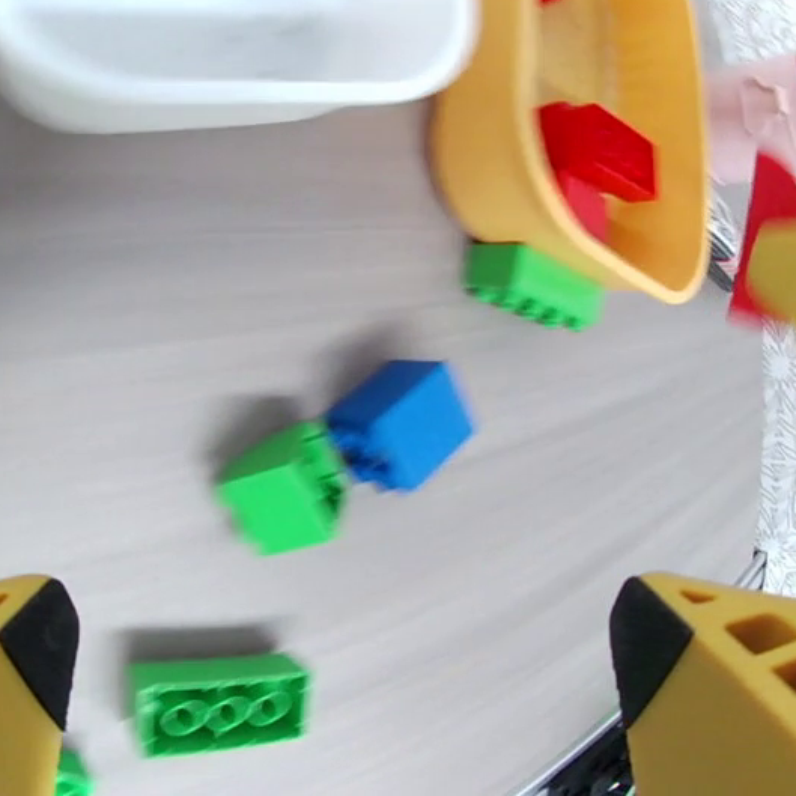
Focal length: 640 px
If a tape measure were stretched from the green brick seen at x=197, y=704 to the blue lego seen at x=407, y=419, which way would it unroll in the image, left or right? right
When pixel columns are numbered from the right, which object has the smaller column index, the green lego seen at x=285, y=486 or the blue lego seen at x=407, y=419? the blue lego
